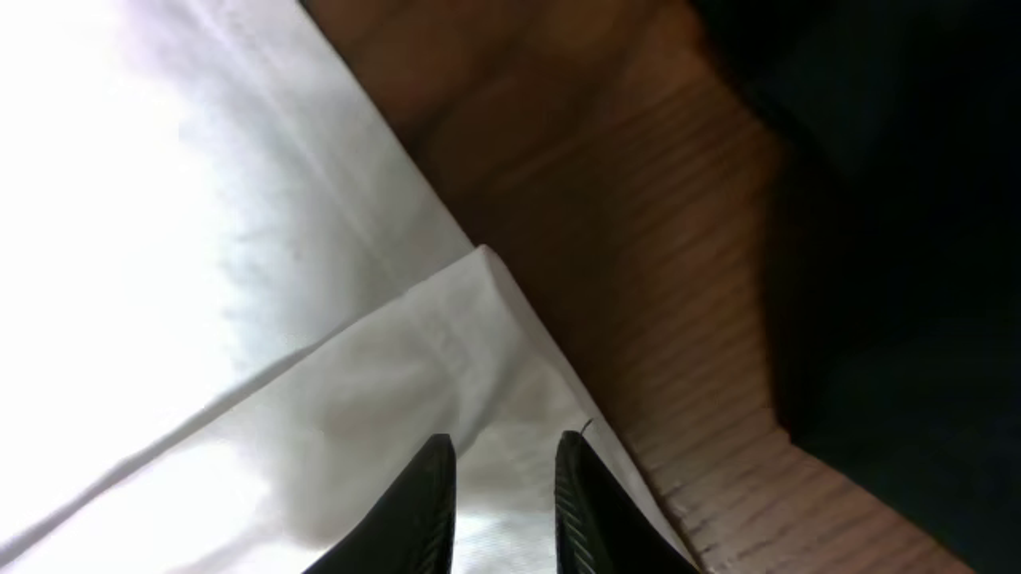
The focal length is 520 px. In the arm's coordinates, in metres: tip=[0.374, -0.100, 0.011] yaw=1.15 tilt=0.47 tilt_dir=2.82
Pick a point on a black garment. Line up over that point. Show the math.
Black garment: at (881, 78)
Going straight down, the gripper lands at: (509, 444)
Error right in the image ≈ 0.065 m
Error up in the image ≈ 0.070 m
Image right, in the arm's axes = (cos(yaw), sin(yaw)) = (cos(1.15), sin(1.15)) = (0.408, 0.913)
Image up, in the arm's axes = (-sin(yaw), cos(yaw)) = (-0.913, 0.408)
Move = error right × image right + error up × image up = 0.065 × (0.408, 0.913) + 0.070 × (-0.913, 0.408) = (-0.037, 0.088) m
New position = tip + move = (0.374, -0.100) + (-0.037, 0.088) = (0.337, -0.012) m
Distance to move = √((-0.037)² + 0.088²) = 0.095 m
Lined up already (within 0.02 m)? 0.095 ≥ 0.02, so no
